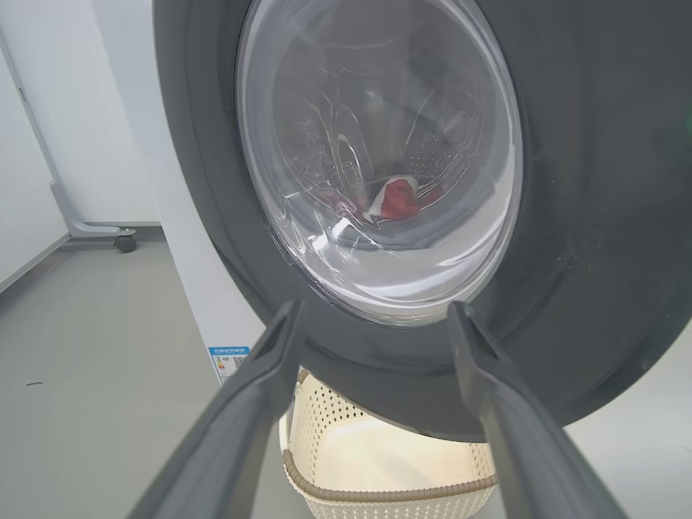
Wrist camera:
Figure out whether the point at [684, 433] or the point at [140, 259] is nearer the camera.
point at [684, 433]

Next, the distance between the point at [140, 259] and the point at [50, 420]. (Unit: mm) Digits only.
523

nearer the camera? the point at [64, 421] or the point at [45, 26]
point at [64, 421]

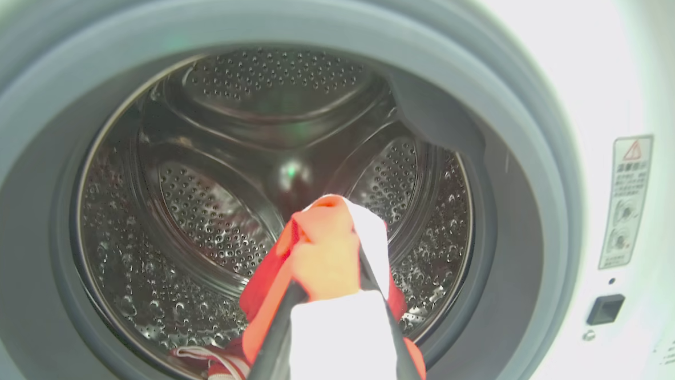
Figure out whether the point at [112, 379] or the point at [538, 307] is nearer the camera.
point at [538, 307]

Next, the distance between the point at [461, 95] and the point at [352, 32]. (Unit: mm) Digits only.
39

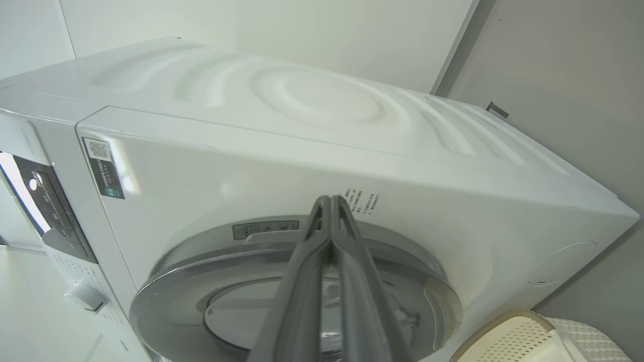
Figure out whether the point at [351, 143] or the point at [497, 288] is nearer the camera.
point at [351, 143]

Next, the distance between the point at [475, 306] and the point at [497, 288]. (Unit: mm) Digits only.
52

